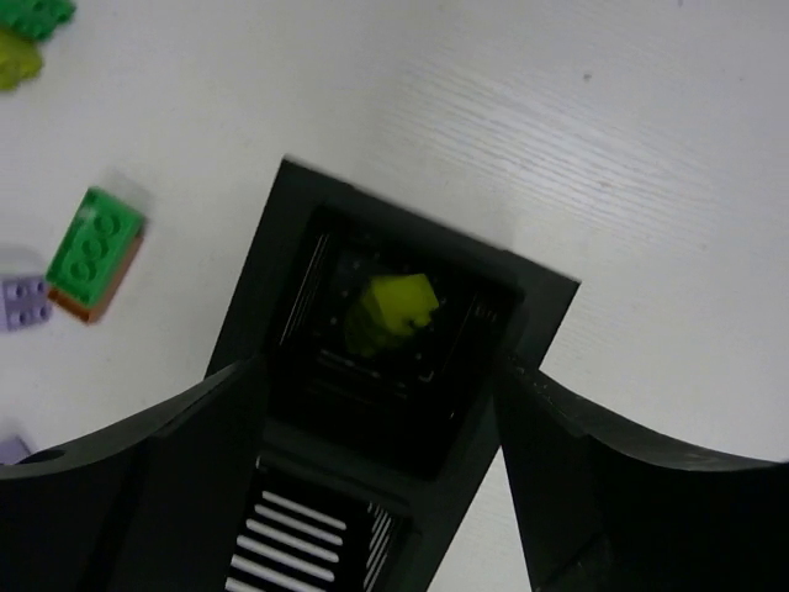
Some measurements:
Which way would a fan aimed from the tiny yellow-green lego at (396, 305) at the lavender lego at (26, 307) push the air, right or left as seen by the camera?
left
If the image were rotated 180 degrees, which side of the tiny yellow-green lego at (396, 305) would the lavender lego at (26, 307) be on, left or right?
right
